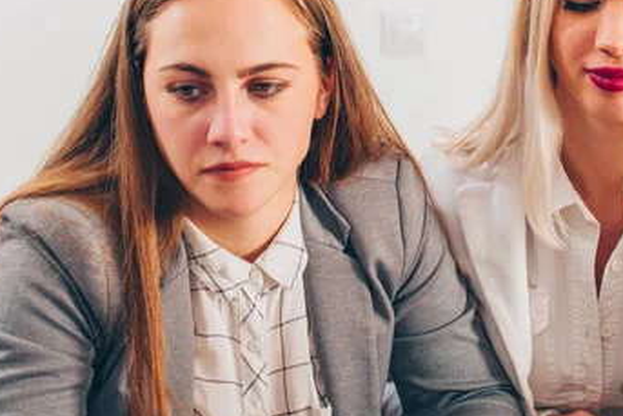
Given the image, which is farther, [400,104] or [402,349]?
[400,104]

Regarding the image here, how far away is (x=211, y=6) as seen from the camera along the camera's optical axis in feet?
3.26

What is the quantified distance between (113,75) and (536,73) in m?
0.47

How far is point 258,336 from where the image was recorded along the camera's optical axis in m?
1.09

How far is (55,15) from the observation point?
2.05m

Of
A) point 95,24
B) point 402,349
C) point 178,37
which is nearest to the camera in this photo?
point 178,37

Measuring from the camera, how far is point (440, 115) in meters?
2.42

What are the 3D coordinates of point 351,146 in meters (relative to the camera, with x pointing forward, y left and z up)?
(1.17, -0.04, 0.07)

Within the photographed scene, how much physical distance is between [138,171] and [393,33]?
1.37 meters

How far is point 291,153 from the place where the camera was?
1037mm

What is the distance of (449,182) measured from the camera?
4.24 feet

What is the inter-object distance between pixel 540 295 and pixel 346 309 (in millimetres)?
269

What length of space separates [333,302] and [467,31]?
1.44m

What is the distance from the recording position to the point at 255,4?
3.30 feet

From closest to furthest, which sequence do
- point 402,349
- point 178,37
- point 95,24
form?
point 178,37, point 402,349, point 95,24

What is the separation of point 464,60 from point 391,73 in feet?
0.63

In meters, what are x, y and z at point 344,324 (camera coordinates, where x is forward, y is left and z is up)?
(1.10, -0.03, -0.12)

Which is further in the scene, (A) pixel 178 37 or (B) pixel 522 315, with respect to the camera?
(B) pixel 522 315

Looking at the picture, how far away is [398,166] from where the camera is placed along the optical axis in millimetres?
1196

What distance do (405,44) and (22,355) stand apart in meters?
1.54

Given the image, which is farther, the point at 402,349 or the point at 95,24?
the point at 95,24

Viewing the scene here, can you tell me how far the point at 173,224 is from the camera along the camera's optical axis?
1.06 m

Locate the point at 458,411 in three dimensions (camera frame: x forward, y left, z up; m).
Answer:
(1.15, -0.16, -0.22)
